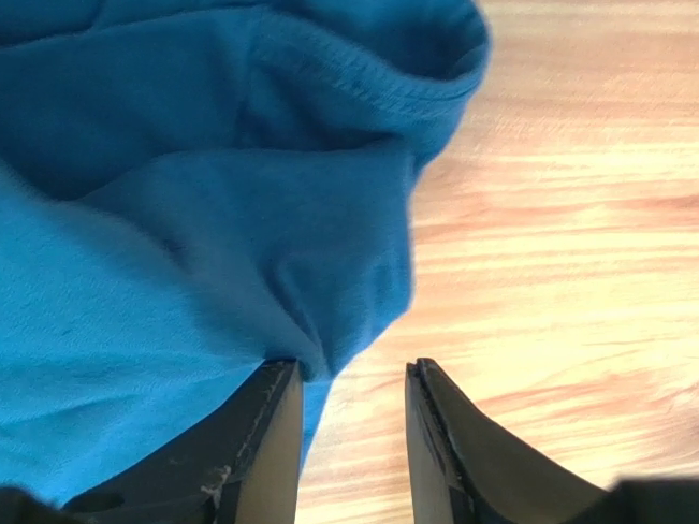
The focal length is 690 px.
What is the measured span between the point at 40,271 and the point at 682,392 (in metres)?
0.269

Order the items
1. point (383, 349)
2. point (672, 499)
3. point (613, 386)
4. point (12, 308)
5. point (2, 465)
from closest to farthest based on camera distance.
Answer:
point (672, 499) < point (12, 308) < point (2, 465) < point (383, 349) < point (613, 386)

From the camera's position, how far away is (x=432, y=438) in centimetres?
9.7

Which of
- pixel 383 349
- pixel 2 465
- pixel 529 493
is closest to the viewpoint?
pixel 529 493

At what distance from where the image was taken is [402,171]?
172mm

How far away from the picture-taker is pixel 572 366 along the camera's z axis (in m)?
0.272

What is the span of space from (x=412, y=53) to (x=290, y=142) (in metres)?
0.037

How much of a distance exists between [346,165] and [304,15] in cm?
3.5

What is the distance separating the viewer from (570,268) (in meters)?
0.235

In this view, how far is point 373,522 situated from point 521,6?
0.792 feet

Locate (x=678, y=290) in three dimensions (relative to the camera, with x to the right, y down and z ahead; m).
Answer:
(0.122, 0.011, 0.255)

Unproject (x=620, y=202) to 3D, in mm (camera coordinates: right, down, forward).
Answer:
(86, -19, 219)

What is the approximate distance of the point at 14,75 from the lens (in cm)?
15.2

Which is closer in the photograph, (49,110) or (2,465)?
(49,110)

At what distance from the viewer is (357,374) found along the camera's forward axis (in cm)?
24.9

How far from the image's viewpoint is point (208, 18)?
155mm

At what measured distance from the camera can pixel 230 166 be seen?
16.3 cm

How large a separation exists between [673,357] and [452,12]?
18.9cm

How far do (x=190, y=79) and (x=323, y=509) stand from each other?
212 mm

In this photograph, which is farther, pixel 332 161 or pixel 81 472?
pixel 81 472

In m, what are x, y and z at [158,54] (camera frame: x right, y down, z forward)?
(-0.043, -0.046, 0.157)

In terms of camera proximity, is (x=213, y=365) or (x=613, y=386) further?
(x=613, y=386)

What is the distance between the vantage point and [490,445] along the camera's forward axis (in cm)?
9.2
